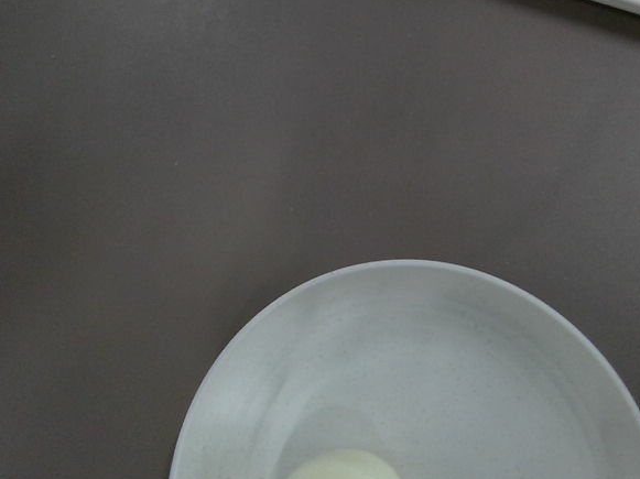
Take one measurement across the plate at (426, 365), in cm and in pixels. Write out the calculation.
Real size ≈ 17.5 cm
Edges: (202, 384), (621, 384)
Apparent size = 621 - 202 = 419 px
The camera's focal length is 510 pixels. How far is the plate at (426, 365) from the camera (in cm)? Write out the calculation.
Distance = focal length * real size / apparent size = 510 * 17.5 / 419 = 21.3 cm
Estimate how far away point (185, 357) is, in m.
0.262
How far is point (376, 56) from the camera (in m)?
0.296
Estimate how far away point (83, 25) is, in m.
0.345
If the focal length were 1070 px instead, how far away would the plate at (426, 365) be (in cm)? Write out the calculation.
Distance = focal length * real size / apparent size = 1070 * 17.5 / 419 = 44.7 cm
